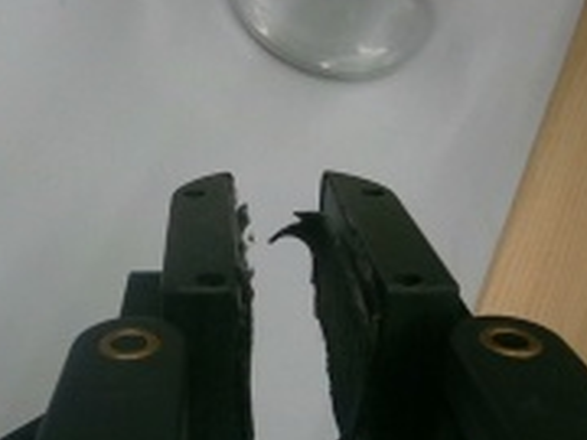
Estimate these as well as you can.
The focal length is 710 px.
| lens-to-pixel column 438, row 99 distance | 9.9 inches |
| camera range to pixel column 575, row 409 | 2.7 inches |
| distance from pixel column 53, row 141 to pixel column 340, row 255 | 5.3 inches |
| straight-line distance pixel column 151, row 239 to pixel column 585, row 252 | 6.1 inches |
| pixel column 246, row 184 range from camera | 8.7 inches |
| pixel column 53, row 141 depth estimate | 8.2 inches |
| closest to lens, pixel column 151, row 239 or pixel column 585, row 252 | pixel column 151, row 239 |
